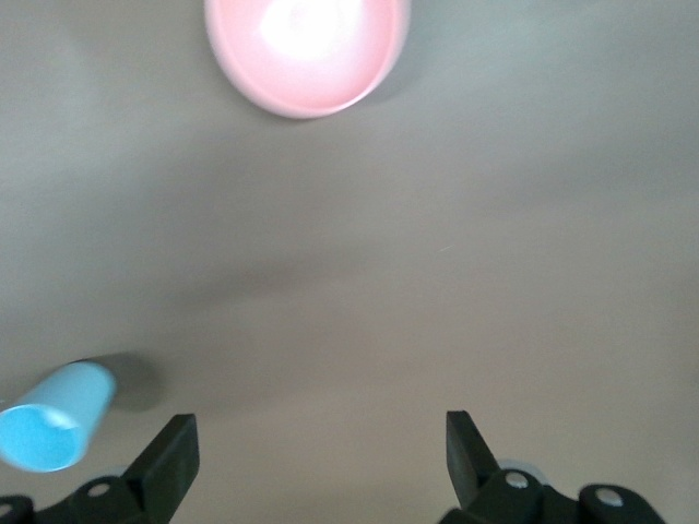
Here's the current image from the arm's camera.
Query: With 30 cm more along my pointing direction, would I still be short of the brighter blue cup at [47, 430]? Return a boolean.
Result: False
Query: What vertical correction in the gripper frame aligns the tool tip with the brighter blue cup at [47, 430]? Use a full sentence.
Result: In gripper coordinates, the vertical correction needed to align with the brighter blue cup at [47, 430] is 12.6 cm down.
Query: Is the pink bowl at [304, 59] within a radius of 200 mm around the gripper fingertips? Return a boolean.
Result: False
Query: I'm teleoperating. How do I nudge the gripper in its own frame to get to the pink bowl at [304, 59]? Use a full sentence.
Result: Using the gripper's own axes, the move from the fingertips to the pink bowl at [304, 59] is 2.6 cm to the left, 20.1 cm up and 19.6 cm forward.
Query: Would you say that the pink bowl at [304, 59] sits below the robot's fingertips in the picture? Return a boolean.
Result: False.
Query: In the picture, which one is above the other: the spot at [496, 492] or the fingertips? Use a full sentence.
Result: In the picture, the fingertips are above the spot at [496, 492].
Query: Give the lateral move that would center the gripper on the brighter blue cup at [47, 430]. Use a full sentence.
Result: Seen from the wrist camera, the brighter blue cup at [47, 430] is offset from the fingertips by 27.7 cm to the left.
